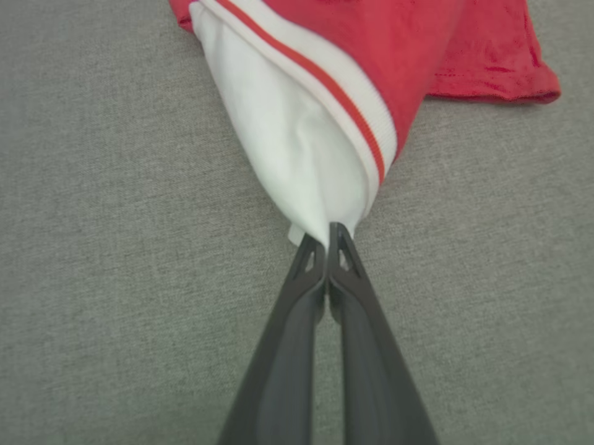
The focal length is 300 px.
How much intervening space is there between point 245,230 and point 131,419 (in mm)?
87

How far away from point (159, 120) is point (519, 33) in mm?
198

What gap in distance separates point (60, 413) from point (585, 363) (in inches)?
8.60

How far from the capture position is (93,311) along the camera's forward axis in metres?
0.132

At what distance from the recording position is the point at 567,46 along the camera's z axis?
0.503 ft

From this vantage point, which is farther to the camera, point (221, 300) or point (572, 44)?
point (572, 44)

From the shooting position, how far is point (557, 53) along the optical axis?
152 mm

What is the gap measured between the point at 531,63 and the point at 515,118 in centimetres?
3.2

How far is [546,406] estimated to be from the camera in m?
0.116

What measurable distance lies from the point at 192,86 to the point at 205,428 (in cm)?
15.8

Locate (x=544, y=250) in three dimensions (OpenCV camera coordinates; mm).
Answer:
(112, 13, 128)

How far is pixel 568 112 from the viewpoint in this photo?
0.467ft

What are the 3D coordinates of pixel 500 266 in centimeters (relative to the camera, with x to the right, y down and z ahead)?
(9.0, 1.9, 12.7)

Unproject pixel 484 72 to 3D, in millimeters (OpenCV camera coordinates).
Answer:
(94, -76, 143)

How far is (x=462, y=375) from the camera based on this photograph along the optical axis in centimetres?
12.0

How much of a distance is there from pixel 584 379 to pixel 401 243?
0.314ft

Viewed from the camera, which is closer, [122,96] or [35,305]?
[35,305]

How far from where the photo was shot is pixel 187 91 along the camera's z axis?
158 millimetres

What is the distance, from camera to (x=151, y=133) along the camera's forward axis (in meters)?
0.152

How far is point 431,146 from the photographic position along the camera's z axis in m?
0.141
